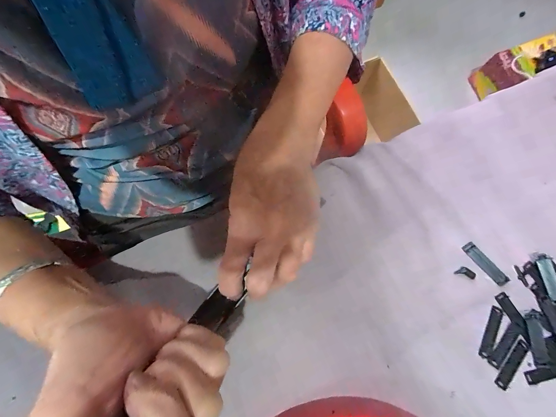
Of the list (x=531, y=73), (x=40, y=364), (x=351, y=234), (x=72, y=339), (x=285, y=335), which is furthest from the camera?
(x=531, y=73)

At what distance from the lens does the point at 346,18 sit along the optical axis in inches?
9.64

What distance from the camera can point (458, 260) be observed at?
0.833 ft

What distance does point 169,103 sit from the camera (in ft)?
0.70

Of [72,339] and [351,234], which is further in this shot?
[351,234]

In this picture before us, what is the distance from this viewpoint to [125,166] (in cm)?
25.8

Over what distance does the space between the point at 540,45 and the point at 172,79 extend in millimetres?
1120

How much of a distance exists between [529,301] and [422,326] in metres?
0.10

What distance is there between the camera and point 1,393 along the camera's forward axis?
33.9 centimetres

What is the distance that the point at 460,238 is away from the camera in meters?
0.26

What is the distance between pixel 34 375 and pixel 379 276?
49.1 cm

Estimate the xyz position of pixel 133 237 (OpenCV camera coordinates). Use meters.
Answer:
(-0.184, 0.037, 0.339)

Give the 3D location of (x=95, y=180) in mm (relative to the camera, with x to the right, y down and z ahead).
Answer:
(-184, -28, 270)

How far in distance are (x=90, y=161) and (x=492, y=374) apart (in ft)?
1.33

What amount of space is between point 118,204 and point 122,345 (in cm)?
20.0

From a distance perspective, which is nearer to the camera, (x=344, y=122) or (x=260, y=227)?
(x=260, y=227)

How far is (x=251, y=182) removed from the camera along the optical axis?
19.3 centimetres

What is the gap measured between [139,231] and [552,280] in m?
0.45

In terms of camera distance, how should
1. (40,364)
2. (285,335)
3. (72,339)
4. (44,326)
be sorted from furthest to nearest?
1. (40,364)
2. (285,335)
3. (44,326)
4. (72,339)

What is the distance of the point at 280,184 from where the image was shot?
200 mm

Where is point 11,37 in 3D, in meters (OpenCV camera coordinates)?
(-0.144, -0.093, 0.144)

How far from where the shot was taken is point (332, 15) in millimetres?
242

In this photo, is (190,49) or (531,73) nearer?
(190,49)
